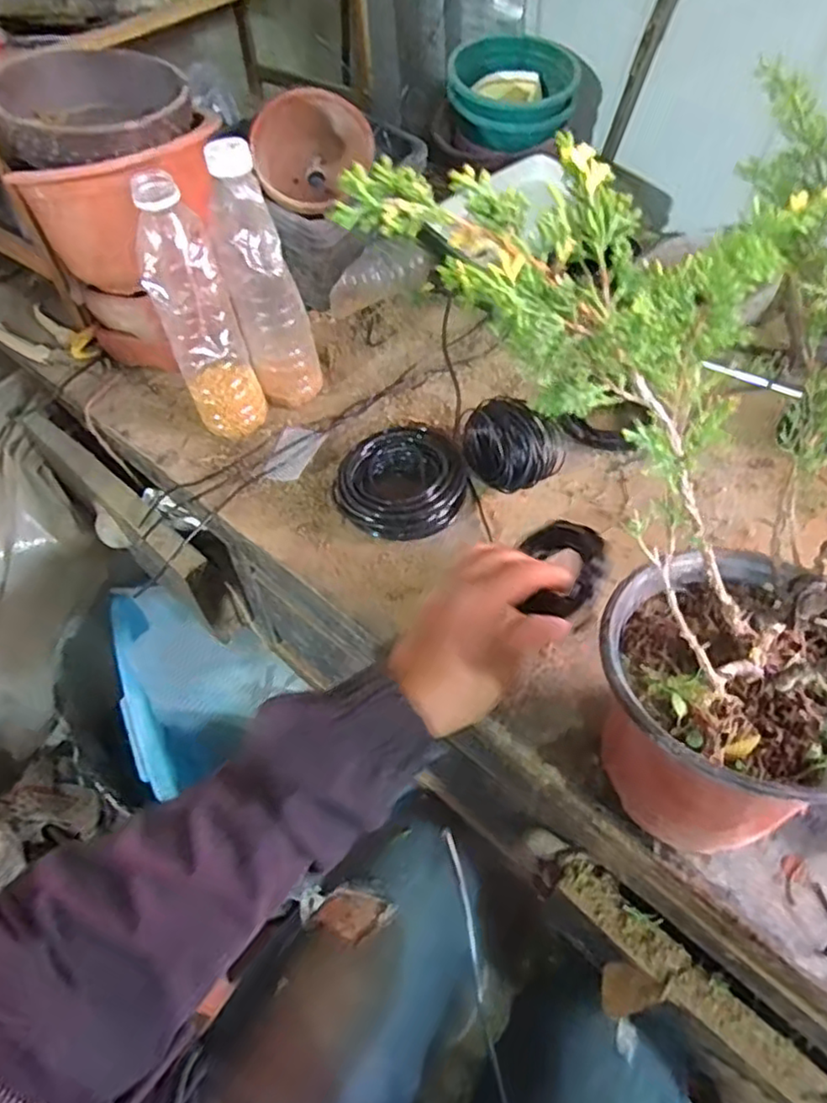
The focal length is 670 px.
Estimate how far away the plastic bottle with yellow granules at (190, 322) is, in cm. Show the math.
Opposite edges: (140, 172), (240, 439)
Actual span ≈ 22.7 cm
Span in pixels = √((240 − 140)² + (439 − 172)²) = 285 px
Distance = focal length × actual span / span in pixels = 670 × 22.7 / 285 = 53.4 cm
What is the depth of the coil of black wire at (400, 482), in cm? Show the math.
Opposite edges: (332, 484), (469, 484)
Actual span ≈ 10.8 cm
Span in pixels = 469 − 332 = 137 px
Distance = focal length × actual span / span in pixels = 670 × 10.8 / 137 = 52.8 cm
